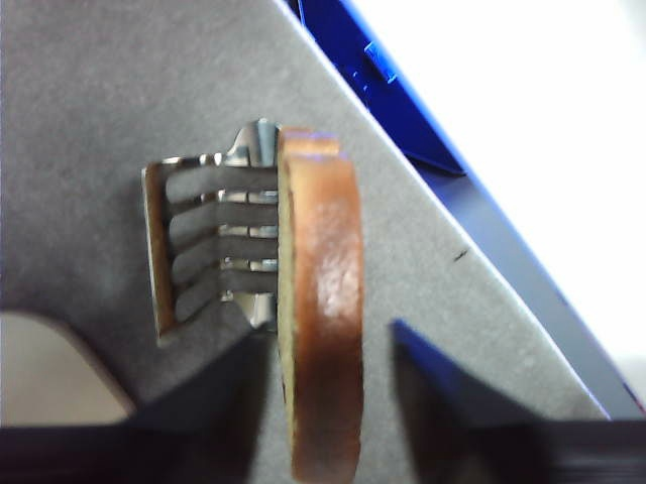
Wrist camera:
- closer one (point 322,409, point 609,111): Point 322,409
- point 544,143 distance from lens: 24 cm
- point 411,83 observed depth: 23 cm
